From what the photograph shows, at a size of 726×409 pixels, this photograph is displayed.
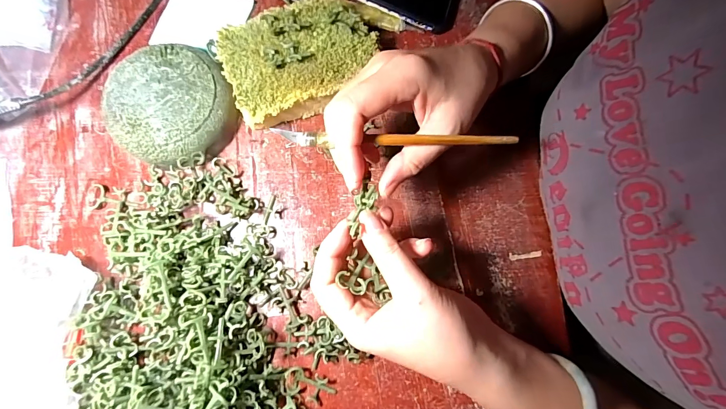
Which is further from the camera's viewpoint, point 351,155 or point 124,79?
point 124,79

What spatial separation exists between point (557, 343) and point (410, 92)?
23.9cm

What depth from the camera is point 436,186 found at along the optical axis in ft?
1.071

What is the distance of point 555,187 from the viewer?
0.835 ft

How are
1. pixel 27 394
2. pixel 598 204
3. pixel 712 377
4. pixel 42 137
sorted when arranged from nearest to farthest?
pixel 712 377
pixel 598 204
pixel 27 394
pixel 42 137

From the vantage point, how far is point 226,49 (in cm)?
30.7

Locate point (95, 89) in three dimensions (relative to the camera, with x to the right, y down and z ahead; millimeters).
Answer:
(-246, -105, 331)

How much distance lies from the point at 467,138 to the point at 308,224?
15.4 cm

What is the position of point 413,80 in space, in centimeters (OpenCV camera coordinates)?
(3.0, -7.4, 21.4)

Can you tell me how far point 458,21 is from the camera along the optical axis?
36.1 cm

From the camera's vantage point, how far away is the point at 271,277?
0.303 m

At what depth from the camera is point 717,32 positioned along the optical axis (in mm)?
183

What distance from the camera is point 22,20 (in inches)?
12.77

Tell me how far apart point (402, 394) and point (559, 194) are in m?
0.195

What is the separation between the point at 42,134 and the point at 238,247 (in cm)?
20.6

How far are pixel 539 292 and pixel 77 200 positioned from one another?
0.407m

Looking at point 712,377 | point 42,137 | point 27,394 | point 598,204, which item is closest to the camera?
point 712,377

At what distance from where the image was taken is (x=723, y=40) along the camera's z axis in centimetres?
18.1

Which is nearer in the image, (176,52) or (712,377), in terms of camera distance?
(712,377)

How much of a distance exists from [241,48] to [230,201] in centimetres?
13.1

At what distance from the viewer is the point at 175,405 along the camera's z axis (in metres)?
0.241

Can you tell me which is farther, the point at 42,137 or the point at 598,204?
the point at 42,137

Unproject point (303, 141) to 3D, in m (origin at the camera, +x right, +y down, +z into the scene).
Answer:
(-0.038, -0.040, 0.232)
